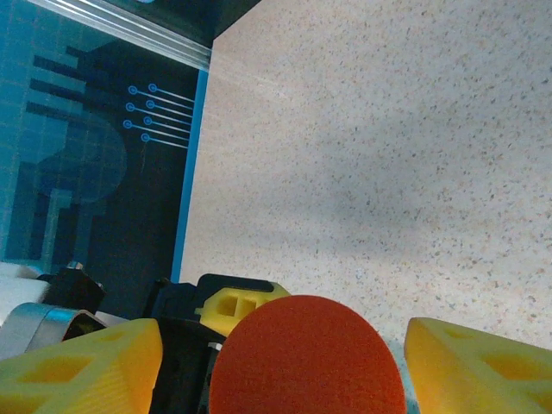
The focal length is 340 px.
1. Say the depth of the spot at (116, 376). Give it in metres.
0.070m.
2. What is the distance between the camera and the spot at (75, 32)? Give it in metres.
0.639m.
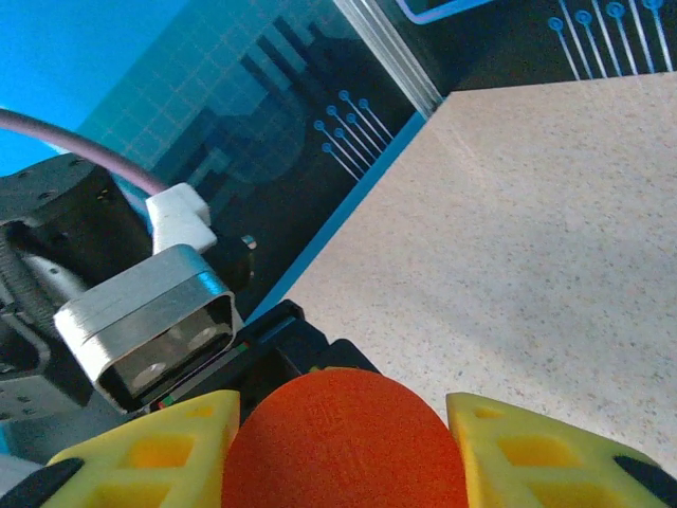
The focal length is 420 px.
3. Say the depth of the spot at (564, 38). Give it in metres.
0.513m.
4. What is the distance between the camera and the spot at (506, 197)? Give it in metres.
0.512m.
